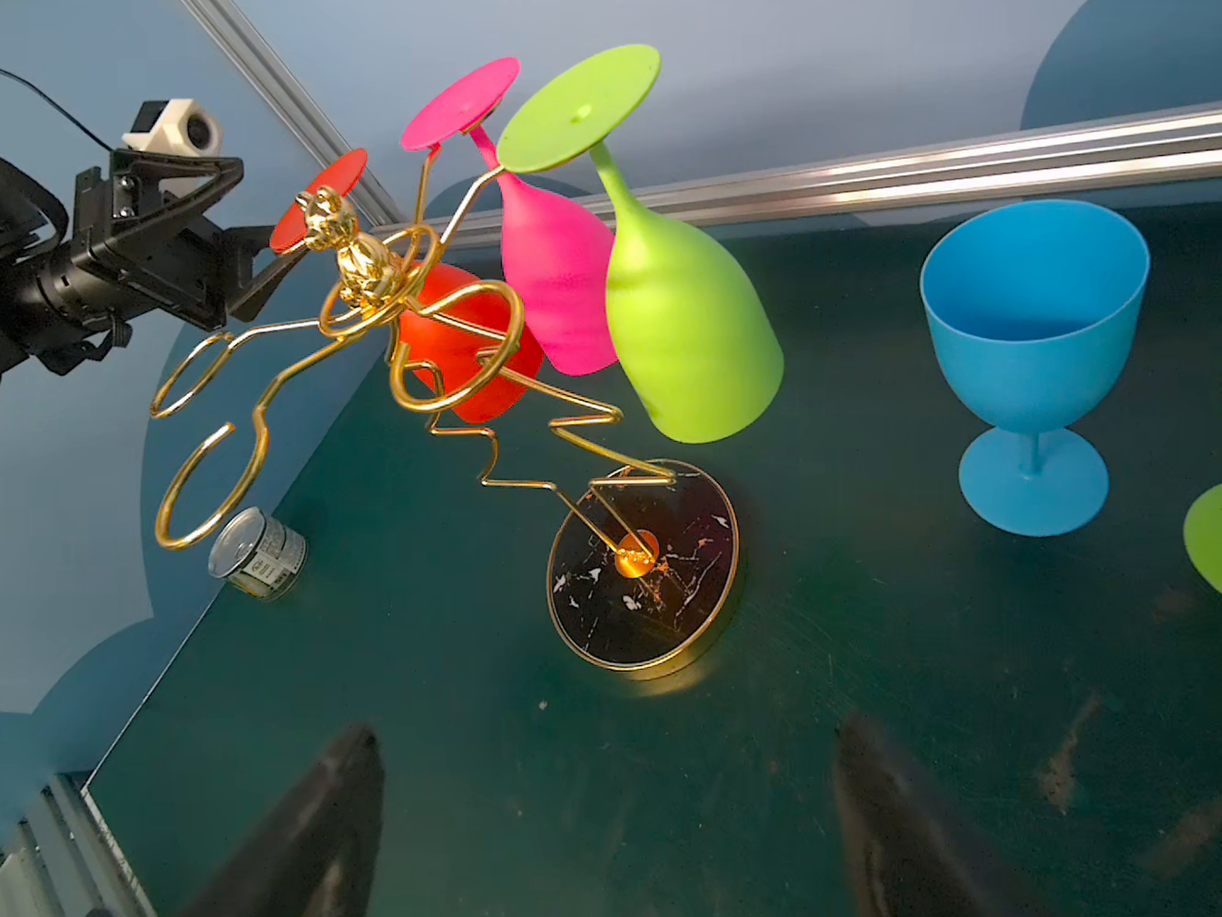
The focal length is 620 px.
- Check the length of the blue goblet. No need to be exact.
- 18 centimetres
- Which is the more distant of the small tin can and the blue goblet?
- The small tin can
- In three-dimensional space, how far apart are the small tin can at (254, 557) and the blue goblet at (1035, 276)? No need to be exact.
- 70 centimetres
